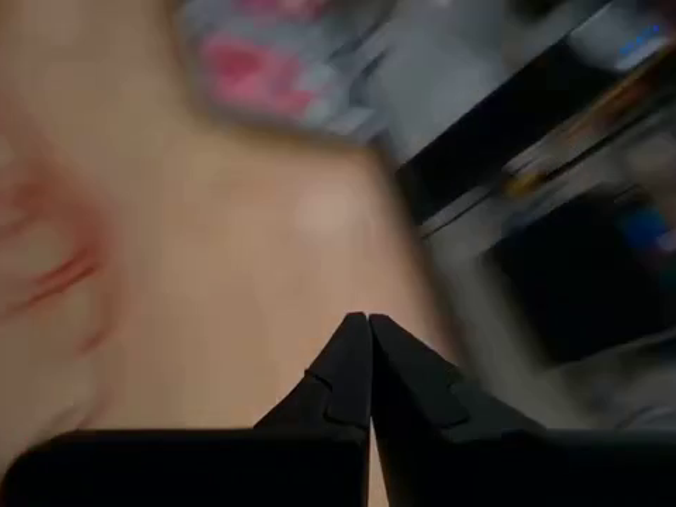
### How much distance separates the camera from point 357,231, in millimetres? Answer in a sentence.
Point 357,231 lies at roughly 431 mm from the camera.

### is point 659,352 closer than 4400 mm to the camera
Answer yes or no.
yes

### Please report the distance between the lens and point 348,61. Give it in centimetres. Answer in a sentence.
Point 348,61 has a depth from the camera of 53 cm.

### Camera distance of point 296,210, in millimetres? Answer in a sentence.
Seen from the camera, point 296,210 lies at a depth of 395 mm.

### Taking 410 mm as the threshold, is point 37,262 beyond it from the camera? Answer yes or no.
no

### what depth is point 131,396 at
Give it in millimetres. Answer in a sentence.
Point 131,396 has a depth from the camera of 247 mm.

